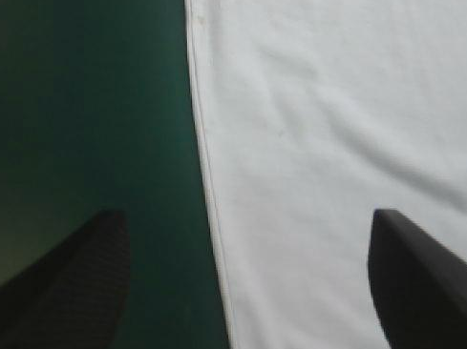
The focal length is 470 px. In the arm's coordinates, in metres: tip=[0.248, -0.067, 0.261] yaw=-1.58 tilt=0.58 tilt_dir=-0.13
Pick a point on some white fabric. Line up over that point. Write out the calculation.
White fabric: pixel (373, 51)
Where the gripper would land: (230, 229)
Offset right in the picture ≈ 0.102 m
Offset up in the picture ≈ 0.118 m
Picture right, in the arm's axes = (cos(yaw), sin(yaw)) = (cos(-1.58), sin(-1.58)) = (-0.009, -1.000)
Picture up, in the arm's axes = (-sin(yaw), cos(yaw)) = (1.000, -0.009)
Move = offset right × picture right + offset up × picture up = 0.102 × (-0.009, -1.000) + 0.118 × (1.000, -0.009) = (0.117, -0.103) m
Target = tip + move = (0.248, -0.067) + (0.117, -0.103) = (0.365, -0.170) m
Length of the move = √(0.117² + (-0.103)²) = 0.156 m
Lined up before moving (within 0.02 m)? 0.156 ≥ 0.02, so no
